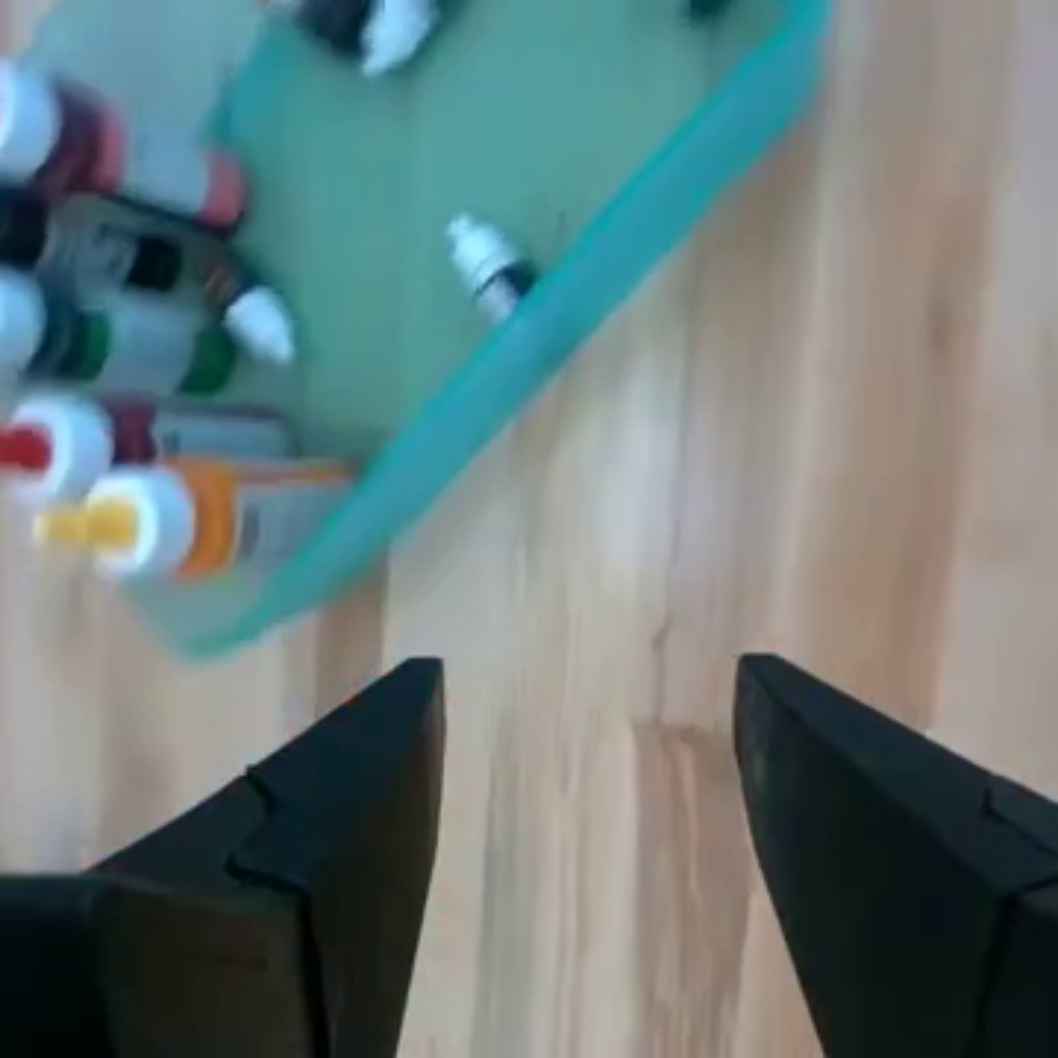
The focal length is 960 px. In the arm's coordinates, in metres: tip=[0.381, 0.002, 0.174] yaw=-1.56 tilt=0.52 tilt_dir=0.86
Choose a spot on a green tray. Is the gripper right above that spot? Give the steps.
Green tray: pixel (533, 321)
Going straight down, the gripper lands at: (789, 596)
Error right in the picture ≈ -0.057 m
Error up in the picture ≈ 0.073 m
Picture right, in the arm's axes = (cos(yaw), sin(yaw)) = (cos(-1.56), sin(-1.56)) = (0.011, -1.000)
Picture up, in the arm's axes = (-sin(yaw), cos(yaw)) = (1.000, 0.011)
Move = error right * picture right + error up * picture up = -0.057 * (0.011, -1.000) + 0.073 * (1.000, 0.011) = (0.072, 0.058) m
Goal = tip + move = (0.381, 0.002) + (0.072, 0.058) = (0.453, 0.060) m
Distance to move = sqrt(0.072^2 + 0.058^2) = 0.092 m
Lined up (within 0.02 m)? 0.092 >= 0.02, so no
